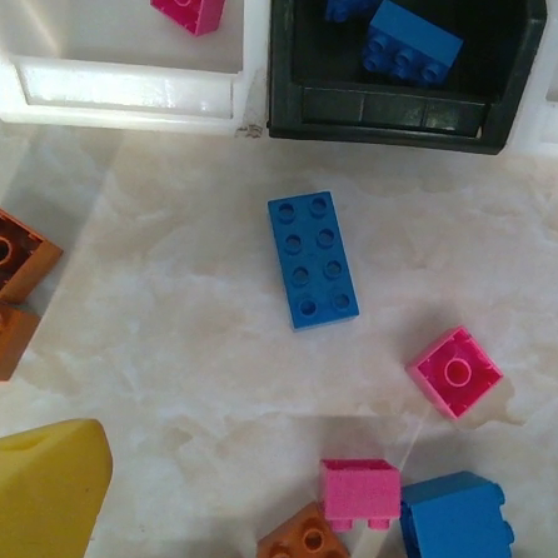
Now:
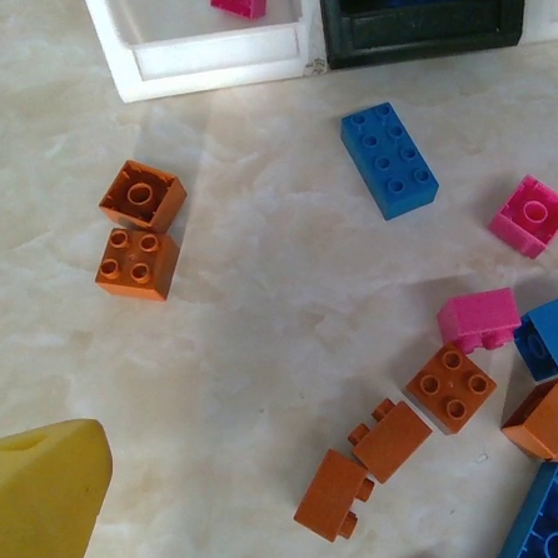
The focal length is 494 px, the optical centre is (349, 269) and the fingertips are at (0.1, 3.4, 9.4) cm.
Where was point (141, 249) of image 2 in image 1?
out of view
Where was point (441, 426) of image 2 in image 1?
out of view
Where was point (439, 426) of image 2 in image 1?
out of view
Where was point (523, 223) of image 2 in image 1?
[440, 384]
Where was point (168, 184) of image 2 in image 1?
[33, 246]
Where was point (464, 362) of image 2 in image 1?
[327, 542]
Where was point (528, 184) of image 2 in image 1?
[458, 337]
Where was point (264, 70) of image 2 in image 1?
[187, 123]
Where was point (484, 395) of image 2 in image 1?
out of view
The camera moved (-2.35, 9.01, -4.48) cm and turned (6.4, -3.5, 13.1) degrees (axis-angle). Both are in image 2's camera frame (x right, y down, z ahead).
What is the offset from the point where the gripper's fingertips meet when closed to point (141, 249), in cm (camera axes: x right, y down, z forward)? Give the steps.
Same point in image 1: out of view, so can't triangulate
Estimated depth ≈ 25.2 cm
Right of the camera = (x − centre x) × depth ÷ focal length = (141 − 349) × 25.2 ÷ 494 = -10.6 cm
Down from the camera = (y − centre y) × depth ÷ focal length = (249 − 269) × 25.2 ÷ 494 = -1.0 cm
Offset = (right, down, depth) − fingertips = (-10.6, -1.0, 25.2) − (0.1, 3.4, 9.4) = (-10.7, -4.4, 15.8) cm
Between the fingers? no
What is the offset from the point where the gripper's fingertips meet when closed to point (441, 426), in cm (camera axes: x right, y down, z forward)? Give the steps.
Same point in image 1: out of view, so can't triangulate
Estimated depth ≈ 23.6 cm
Right of the camera = (x − centre x) × depth ÷ focal length = (441 − 349) × 23.6 ÷ 494 = 4.4 cm
Down from the camera = (y − centre y) × depth ÷ focal length = (426 − 269) × 23.6 ÷ 494 = 7.5 cm
Offset = (right, down, depth) − fingertips = (4.4, 7.5, 23.6) − (0.1, 3.4, 9.4) = (4.3, 4.1, 14.2) cm
Between the fingers? no
